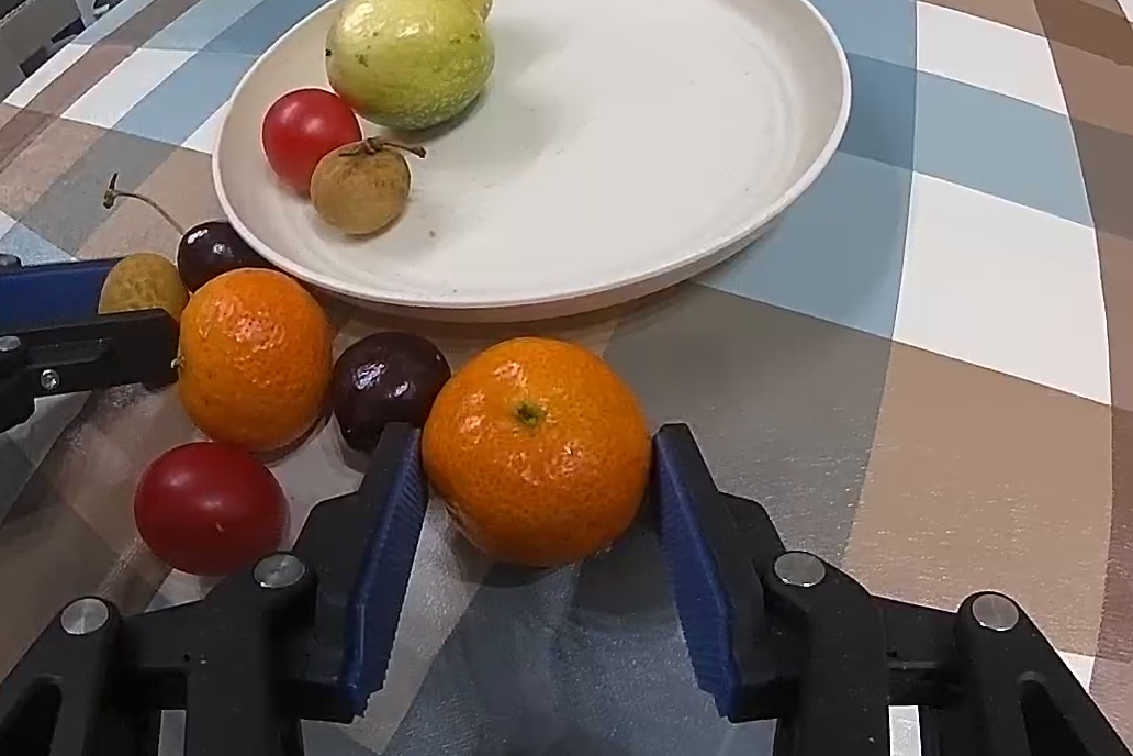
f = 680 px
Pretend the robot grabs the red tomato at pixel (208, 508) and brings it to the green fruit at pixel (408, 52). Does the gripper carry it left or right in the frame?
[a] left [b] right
[b]
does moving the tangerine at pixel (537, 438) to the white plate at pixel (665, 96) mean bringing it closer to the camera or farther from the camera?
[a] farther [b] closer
[a]
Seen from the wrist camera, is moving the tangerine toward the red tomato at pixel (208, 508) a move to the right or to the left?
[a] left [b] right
[a]
